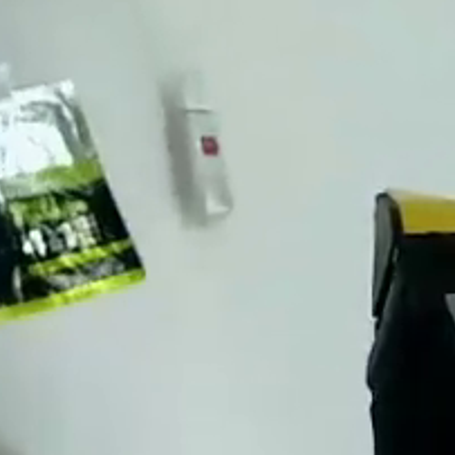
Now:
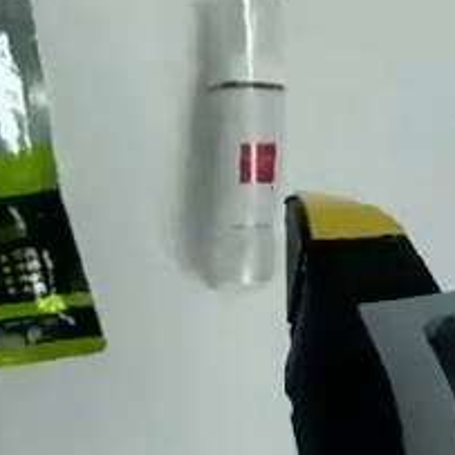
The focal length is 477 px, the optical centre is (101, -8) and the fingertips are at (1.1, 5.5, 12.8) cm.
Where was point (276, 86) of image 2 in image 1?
[212, 110]
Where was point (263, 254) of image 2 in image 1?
[221, 189]
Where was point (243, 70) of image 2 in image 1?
[192, 104]
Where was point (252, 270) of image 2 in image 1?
[213, 199]
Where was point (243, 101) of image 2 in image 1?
[197, 118]
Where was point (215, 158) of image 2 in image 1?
[187, 147]
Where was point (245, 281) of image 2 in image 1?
[211, 207]
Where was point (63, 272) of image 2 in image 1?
[114, 227]
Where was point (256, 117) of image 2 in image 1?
[205, 125]
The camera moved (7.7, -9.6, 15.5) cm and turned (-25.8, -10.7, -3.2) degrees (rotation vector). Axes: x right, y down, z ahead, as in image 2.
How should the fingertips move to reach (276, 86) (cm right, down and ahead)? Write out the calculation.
Same point in image 1: (212, 110)
Lens distortion: large, but it has little effect on this depth
Without the rotation = (212, 110) rotated by (25.8, 10.7, 3.2) degrees = (310, -100)
Parallax in y = -100 - 86 = -186 px
Pixels from centre = -100 - (-8) = -92 px
Depth = (focal length * move down - pixels from centre * move ahead) / parallax = (477 * (-9.6) - (-92) * 15.5) / (-186) = (-4579.2 - (-1426)) / (-186) = -3153.2 / (-186) = 17.0 cm
Right of the camera ~ 6.6 cm
Down from the camera ~ 3.5 cm
Offset = (right, down, depth) - fingertips = (6.6, 3.5, 17.0) - (1.1, 5.5, 12.8) = (5.5, -2.0, 4.2) cm
Would the fingertips close on that exact spot? no
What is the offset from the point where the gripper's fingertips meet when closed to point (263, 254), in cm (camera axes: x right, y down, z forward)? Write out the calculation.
Same point in image 1: (221, 189)
Lens distortion: large, but it has little effect on this depth
Without the rotation = (221, 189) rotated by (25.8, 10.7, 3.2) degrees = (303, -23)
Parallax in y = -23 - 254 = -277 px
Pixels from centre = -23 - (-8) = -15 px
Depth = (focal length * move down - pixels from centre * move ahead) / parallax = (477 * (-9.6) - (-15) * 15.5) / (-277) = (-4579.2 - (-232.5)) / (-277) = -4346.7 / (-277) = 15.7 cm
Right of the camera ~ 6.3 cm
Down from the camera ~ 10.2 cm
Offset = (right, down, depth) - fingertips = (6.3, 10.2, 15.7) - (1.1, 5.5, 12.8) = (5.2, 4.7, 2.9) cm
Would the fingertips close on that exact spot? no
